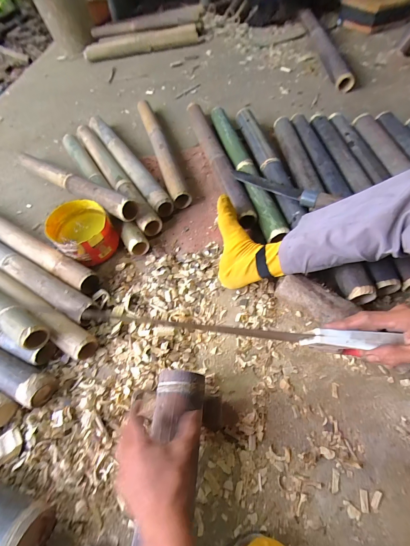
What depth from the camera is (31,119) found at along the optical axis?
46.32 inches

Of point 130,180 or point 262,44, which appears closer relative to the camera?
point 130,180

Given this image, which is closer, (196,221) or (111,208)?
(111,208)

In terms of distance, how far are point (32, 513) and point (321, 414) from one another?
0.463 m

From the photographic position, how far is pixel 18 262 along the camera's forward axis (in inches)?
24.91

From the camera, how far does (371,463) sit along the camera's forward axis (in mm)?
411

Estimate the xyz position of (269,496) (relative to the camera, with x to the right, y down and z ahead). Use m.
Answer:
(0.102, 0.350, 0.407)

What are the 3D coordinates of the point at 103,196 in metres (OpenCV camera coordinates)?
(-0.253, -0.189, 0.645)

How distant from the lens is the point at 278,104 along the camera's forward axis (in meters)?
0.983

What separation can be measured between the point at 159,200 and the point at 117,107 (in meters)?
0.806

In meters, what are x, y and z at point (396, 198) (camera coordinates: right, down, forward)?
(0.293, -0.114, 0.398)

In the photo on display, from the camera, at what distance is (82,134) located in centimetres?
95.1

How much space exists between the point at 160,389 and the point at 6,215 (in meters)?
0.772

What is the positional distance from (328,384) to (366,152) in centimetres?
62.3

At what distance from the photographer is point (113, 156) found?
33.41 inches

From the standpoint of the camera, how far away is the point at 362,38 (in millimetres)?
1056

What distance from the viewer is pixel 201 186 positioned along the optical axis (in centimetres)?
79.1

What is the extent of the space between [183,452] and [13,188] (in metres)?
0.996

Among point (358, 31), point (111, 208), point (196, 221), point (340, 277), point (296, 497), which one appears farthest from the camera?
point (358, 31)

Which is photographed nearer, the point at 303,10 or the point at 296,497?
the point at 296,497

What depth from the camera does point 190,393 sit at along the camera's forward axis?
1.311 feet

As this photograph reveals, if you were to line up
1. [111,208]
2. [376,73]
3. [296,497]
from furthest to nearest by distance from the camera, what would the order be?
1. [376,73]
2. [111,208]
3. [296,497]

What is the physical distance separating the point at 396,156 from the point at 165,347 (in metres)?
0.760
